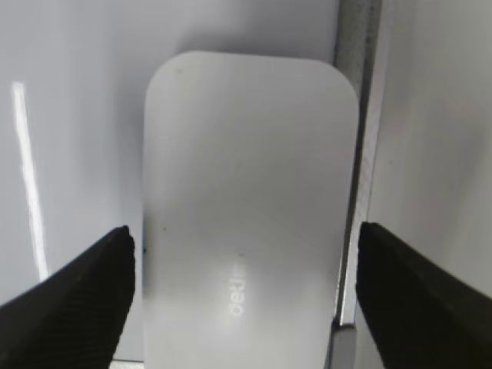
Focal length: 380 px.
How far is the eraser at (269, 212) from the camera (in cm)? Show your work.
True span: about 6.4 cm
Edge pixels: (143, 209), (345, 214)
Span in pixels = sqrt((345 - 143)^2 + (214 - 209)^2) = 202 px
Distance = focal length * true span / span in pixels = 380 * 6.4 / 202 = 12.0 cm
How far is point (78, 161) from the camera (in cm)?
15.1
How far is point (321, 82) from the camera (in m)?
0.111
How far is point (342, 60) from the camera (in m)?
0.131
